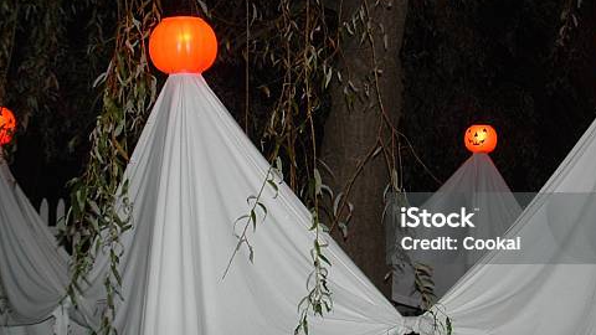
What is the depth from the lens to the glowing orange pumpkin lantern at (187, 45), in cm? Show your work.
Edges: (148, 45), (218, 45)
True size across the line of sight ≈ 24.8 cm
Apparent size = 218 - 148 = 70 px
Focal length ≈ 870 px
Distance = focal length × true size / apparent size = 870 × 24.8 / 70 = 308.2 cm
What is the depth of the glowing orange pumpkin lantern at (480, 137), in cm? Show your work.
Edges: (463, 138), (497, 138)
True size across the line of sight ≈ 27.5 cm
Apparent size = 497 - 463 = 34 px
Distance = focal length × true size / apparent size = 870 × 27.5 / 34 = 703.7 cm
